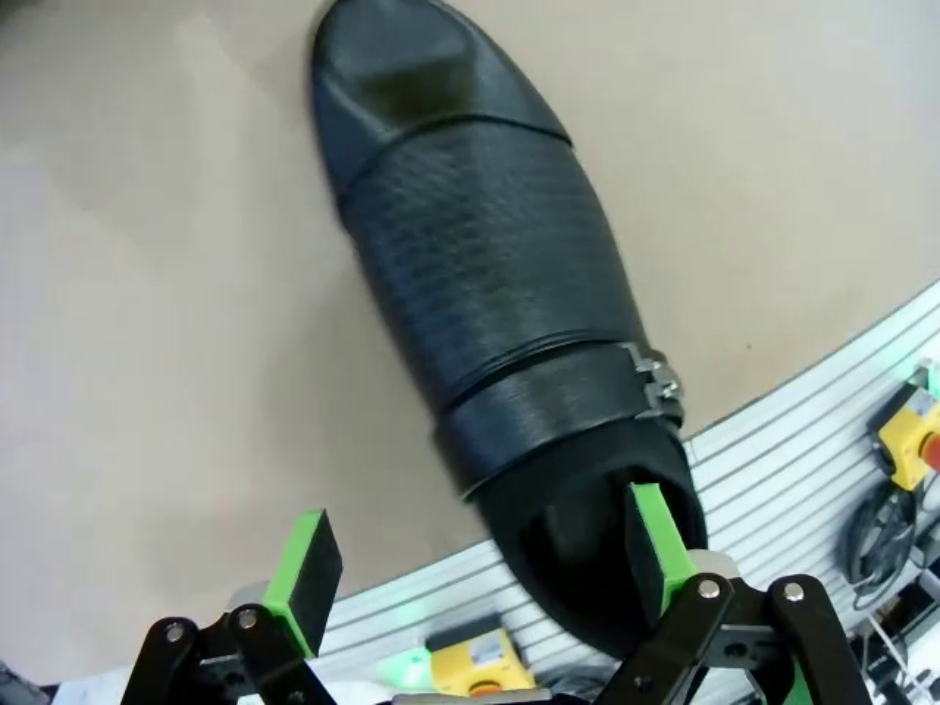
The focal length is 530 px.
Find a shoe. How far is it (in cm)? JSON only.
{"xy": [483, 279], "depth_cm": 14.9}
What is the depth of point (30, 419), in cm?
20.3
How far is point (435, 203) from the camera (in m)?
0.152
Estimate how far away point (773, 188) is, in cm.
21.1
